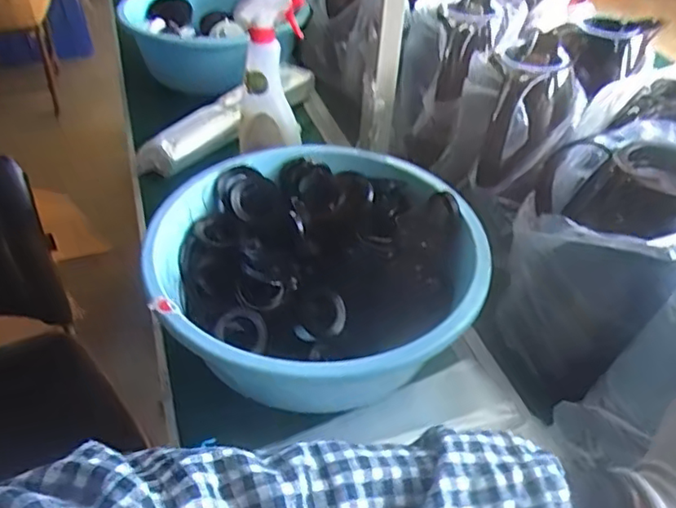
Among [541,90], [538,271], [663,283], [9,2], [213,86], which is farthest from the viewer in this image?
[9,2]

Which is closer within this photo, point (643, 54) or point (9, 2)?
point (643, 54)

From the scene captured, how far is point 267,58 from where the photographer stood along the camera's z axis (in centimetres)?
74.8

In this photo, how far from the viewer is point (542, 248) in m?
0.605

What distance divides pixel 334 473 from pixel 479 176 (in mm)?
485

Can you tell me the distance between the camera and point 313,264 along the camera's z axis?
717 millimetres

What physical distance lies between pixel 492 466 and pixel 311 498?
0.341 ft

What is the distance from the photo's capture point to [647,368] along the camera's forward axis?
1.653ft

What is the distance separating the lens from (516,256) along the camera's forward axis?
0.667 m

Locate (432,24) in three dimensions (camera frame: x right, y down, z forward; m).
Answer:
(0.132, -0.321, 0.845)

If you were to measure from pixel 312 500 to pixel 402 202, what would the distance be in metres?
0.448

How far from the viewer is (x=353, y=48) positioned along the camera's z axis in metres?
1.067

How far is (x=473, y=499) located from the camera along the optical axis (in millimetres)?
330

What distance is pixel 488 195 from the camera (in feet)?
2.424

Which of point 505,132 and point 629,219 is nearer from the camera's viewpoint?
point 629,219

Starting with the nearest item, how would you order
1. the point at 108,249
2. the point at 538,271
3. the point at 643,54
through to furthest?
the point at 538,271
the point at 643,54
the point at 108,249

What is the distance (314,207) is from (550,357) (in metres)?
0.310

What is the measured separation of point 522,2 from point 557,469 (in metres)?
0.675

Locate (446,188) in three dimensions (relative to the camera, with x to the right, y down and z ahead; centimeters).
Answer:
(12.6, -7.7, 70.4)

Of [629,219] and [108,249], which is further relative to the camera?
[108,249]

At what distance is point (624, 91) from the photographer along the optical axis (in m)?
0.689

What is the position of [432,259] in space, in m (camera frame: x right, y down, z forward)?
(0.106, 0.006, 0.679)

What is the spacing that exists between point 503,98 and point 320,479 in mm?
495
